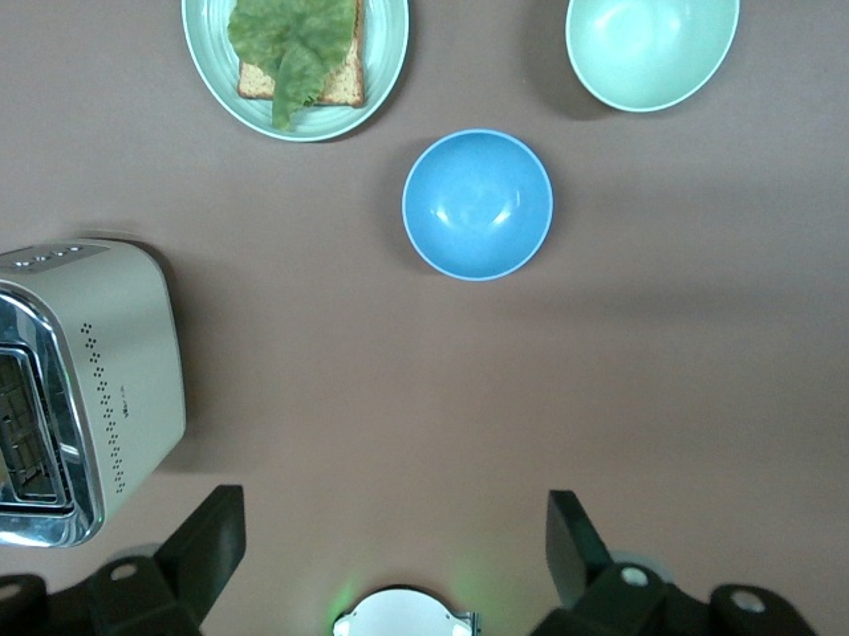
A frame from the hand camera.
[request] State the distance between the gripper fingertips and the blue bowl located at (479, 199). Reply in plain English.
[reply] Distance from the fingertips to the blue bowl located at (479, 199): 15.3 inches.
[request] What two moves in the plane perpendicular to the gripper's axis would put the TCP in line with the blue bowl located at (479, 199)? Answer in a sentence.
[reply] It's 2.3 inches to the right and 6.0 inches up.
